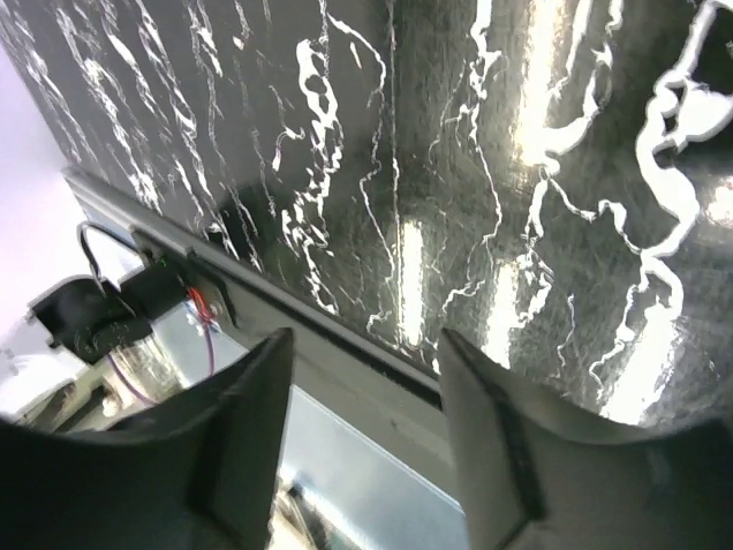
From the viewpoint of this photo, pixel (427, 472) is 40.6 cm away.
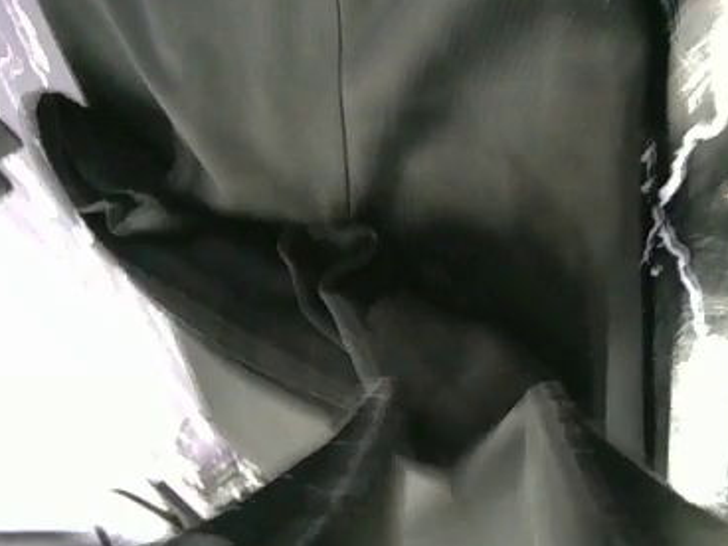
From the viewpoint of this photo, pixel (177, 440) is 59.9 cm away.
